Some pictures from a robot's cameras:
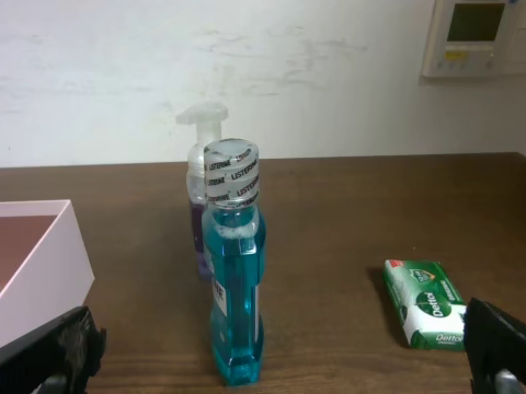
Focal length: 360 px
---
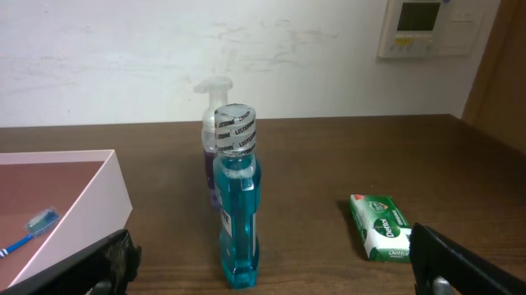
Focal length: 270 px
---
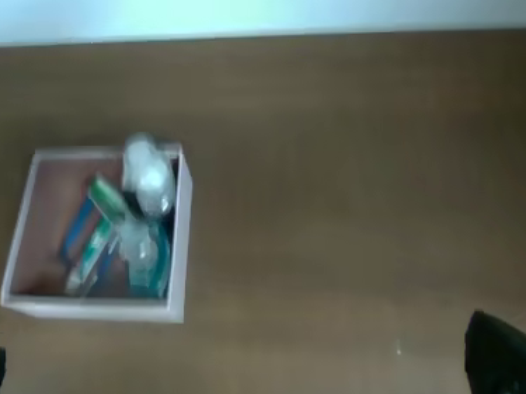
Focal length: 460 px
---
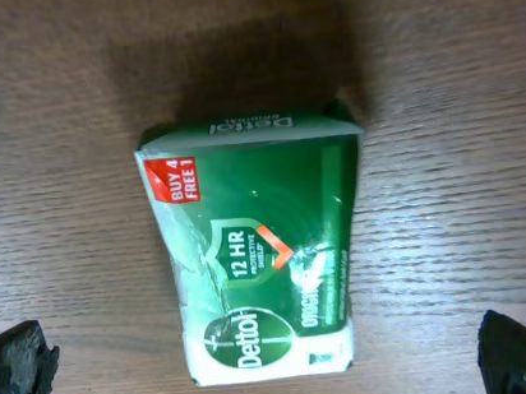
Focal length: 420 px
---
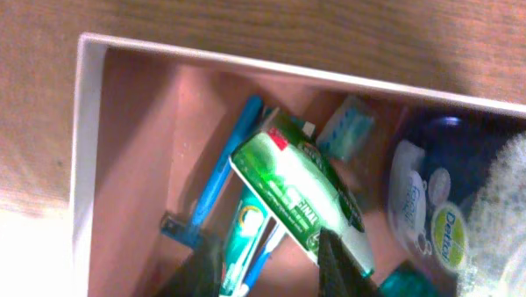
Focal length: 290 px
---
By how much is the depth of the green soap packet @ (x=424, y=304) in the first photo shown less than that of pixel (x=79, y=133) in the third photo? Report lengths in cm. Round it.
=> 38 cm
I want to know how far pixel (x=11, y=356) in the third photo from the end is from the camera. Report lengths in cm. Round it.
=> 54 cm
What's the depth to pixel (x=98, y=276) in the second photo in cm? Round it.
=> 7 cm
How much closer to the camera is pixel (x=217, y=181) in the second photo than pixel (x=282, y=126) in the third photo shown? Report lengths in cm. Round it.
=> 46 cm
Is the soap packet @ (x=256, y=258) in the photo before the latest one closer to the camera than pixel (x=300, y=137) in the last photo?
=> Yes
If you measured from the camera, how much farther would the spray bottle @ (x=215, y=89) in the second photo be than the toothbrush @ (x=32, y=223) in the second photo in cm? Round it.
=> 28 cm
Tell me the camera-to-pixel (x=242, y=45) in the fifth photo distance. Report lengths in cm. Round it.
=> 18 cm
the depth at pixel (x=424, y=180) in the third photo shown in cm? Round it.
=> 63 cm
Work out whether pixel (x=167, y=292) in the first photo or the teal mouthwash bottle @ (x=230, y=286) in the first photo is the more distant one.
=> Pixel (x=167, y=292) in the first photo
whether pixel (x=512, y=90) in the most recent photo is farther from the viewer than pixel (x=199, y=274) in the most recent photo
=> Yes
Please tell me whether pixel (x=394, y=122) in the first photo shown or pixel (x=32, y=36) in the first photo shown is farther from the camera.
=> Pixel (x=394, y=122) in the first photo shown
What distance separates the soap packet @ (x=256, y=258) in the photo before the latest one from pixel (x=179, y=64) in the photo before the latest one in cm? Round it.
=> 6 cm
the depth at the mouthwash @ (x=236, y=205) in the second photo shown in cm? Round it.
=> 21 cm
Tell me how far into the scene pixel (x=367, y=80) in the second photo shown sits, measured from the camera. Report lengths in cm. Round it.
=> 63 cm
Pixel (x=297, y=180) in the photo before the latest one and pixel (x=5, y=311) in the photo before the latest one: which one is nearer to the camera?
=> Pixel (x=297, y=180) in the photo before the latest one
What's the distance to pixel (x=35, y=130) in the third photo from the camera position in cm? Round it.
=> 67 cm
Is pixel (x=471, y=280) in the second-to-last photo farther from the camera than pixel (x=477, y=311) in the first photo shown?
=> Yes
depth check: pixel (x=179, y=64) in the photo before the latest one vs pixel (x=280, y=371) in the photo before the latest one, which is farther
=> Pixel (x=280, y=371) in the photo before the latest one
